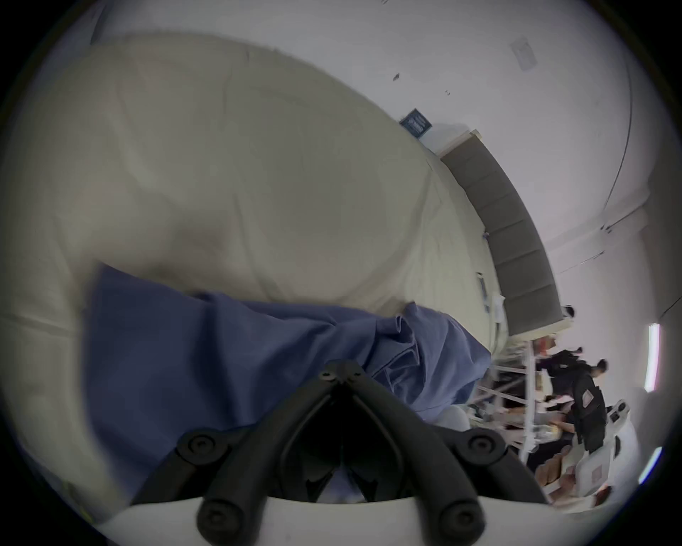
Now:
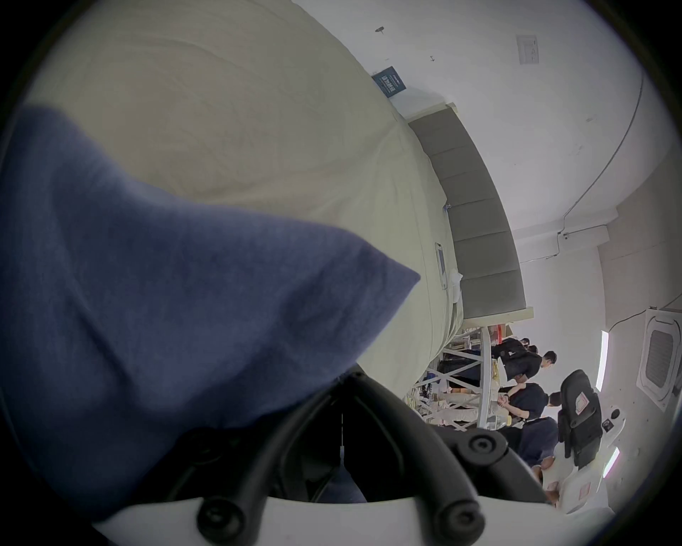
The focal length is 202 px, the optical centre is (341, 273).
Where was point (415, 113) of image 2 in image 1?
[445, 147]
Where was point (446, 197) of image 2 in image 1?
[484, 225]
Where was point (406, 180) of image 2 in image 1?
[449, 227]
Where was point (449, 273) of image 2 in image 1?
[491, 296]
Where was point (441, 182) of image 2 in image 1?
[477, 211]
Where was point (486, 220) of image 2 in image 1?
[520, 242]
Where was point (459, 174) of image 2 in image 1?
[492, 201]
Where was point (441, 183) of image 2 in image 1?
[477, 212]
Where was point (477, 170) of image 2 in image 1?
[508, 194]
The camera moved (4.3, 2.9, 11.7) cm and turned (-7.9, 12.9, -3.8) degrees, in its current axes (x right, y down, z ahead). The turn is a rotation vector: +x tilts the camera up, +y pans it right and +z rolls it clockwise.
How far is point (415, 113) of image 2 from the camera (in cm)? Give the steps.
In image 1: (445, 147)
Lens distortion: too large to triangulate
Depth by eye ≈ 93.1 cm
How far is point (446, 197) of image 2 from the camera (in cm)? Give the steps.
In image 1: (484, 225)
Lens distortion: too large to triangulate
Depth by eye ≈ 79.2 cm
